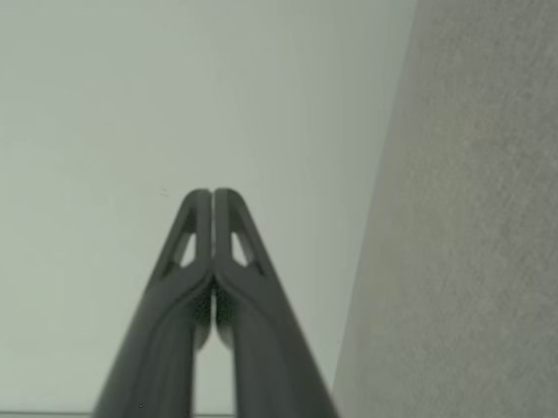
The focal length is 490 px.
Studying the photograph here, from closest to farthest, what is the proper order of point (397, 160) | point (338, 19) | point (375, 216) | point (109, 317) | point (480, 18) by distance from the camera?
point (480, 18)
point (397, 160)
point (375, 216)
point (338, 19)
point (109, 317)

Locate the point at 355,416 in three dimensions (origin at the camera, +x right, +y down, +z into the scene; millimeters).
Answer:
(75, 209, 516)

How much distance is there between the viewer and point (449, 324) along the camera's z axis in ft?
1.012

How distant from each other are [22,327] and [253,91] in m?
0.627

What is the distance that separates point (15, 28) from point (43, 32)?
0.115ft

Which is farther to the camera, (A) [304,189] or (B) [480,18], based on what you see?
(A) [304,189]

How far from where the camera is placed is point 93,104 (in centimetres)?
61.7

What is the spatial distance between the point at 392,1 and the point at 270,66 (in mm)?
161

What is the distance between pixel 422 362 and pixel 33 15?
1.823 feet

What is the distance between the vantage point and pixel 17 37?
553 millimetres

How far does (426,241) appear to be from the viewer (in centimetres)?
33.9

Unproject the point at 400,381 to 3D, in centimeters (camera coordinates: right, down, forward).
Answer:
(9.0, 13.0, 39.0)

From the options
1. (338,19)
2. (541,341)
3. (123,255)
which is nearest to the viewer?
(541,341)

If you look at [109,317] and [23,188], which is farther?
[109,317]

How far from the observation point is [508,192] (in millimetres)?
246

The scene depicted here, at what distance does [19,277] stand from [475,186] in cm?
76.1

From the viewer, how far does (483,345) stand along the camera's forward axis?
0.273m

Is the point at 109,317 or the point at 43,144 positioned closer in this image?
the point at 43,144

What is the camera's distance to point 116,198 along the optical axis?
71.1cm

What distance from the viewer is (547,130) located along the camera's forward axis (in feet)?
0.715

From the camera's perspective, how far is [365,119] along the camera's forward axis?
2.179ft

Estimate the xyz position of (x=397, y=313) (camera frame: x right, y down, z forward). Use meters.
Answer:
(0.090, 0.080, 0.395)

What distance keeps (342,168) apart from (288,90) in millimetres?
147
